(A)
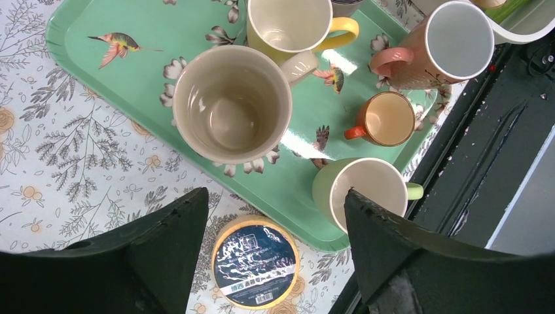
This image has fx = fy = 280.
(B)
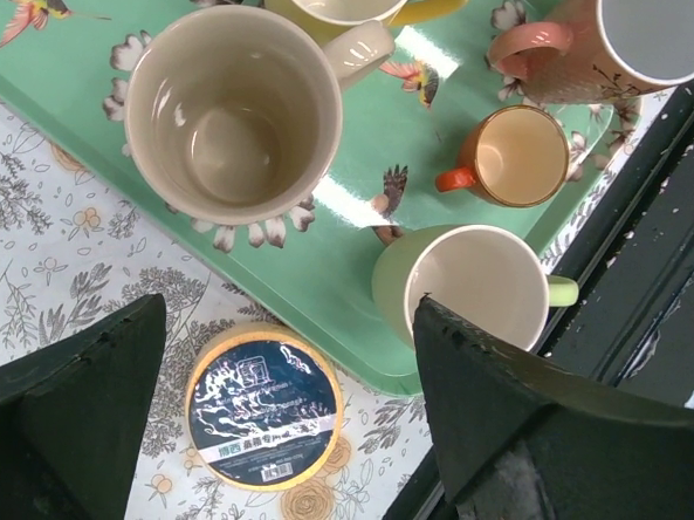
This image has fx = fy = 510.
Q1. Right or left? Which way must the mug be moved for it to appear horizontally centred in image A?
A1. left

